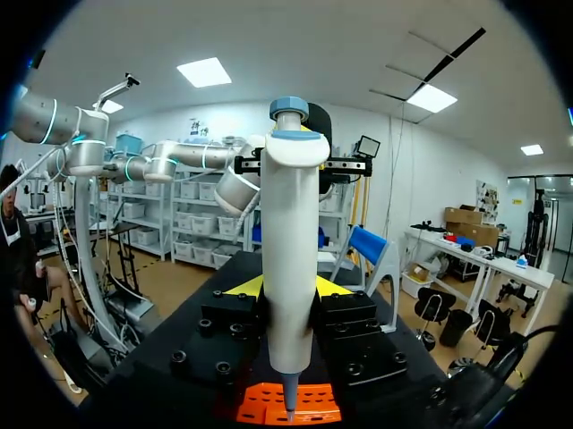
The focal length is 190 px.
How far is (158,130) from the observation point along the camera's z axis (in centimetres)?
275.0

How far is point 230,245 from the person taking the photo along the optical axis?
2530 mm

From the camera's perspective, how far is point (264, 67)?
5.876ft

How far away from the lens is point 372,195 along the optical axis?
266.4 cm

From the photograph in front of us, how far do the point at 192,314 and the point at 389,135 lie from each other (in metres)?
3.256

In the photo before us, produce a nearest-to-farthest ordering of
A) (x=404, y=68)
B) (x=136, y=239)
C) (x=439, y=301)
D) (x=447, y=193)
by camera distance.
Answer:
(x=439, y=301) → (x=404, y=68) → (x=136, y=239) → (x=447, y=193)

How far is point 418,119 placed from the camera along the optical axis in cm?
241.7

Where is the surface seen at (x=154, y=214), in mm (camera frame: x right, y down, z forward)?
(-2455, 90, 2778)

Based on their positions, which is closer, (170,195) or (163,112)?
(170,195)

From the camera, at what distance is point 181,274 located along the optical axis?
6.696 feet

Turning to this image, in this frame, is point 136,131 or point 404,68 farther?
point 136,131

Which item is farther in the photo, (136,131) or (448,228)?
(136,131)

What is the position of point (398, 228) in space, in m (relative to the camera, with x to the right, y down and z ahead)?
(1.750, 0.311, 2.680)

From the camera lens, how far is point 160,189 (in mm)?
2281

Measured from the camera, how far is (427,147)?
258.8 cm

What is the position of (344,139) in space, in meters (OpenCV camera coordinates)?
(0.817, -1.050, 2.649)

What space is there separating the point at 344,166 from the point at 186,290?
216.0 cm

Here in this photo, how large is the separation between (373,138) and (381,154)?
0.935 feet

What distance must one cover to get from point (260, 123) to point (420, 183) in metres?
2.813

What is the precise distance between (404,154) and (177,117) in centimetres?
403.4

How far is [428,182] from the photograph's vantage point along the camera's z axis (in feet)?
8.604

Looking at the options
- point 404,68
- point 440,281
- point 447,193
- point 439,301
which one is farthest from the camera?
point 447,193

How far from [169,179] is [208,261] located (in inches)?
73.58
